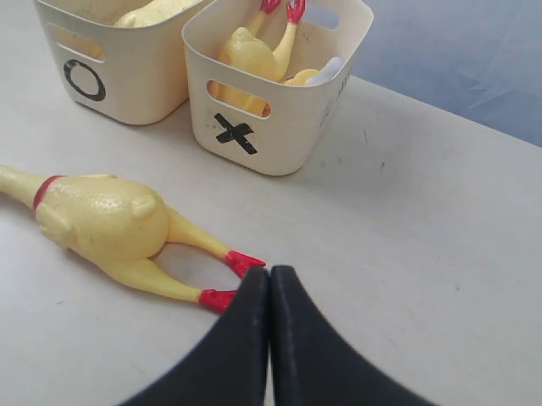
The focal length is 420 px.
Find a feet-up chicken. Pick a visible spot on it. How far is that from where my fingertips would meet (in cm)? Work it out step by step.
Where the fingertips would meet: pixel (267, 296), depth ≈ 12.0 cm
Feet-up chicken: pixel (110, 219), depth ≈ 37.2 cm
Ahead = object depth - fingertip depth = 37.2 - 12.0 = 25.2 cm
Right of the fingertips ≈ -14.1 cm
Down from the fingertips ≈ -0.2 cm
Distance = sqrt(ahead^2 + right^2 + down^2) = sqrt(25.2^2 + (-14.1)^2 + (-0.2)^2) = 28.9 cm
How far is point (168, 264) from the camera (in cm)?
42.1
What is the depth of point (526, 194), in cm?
56.0
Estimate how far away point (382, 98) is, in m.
0.673
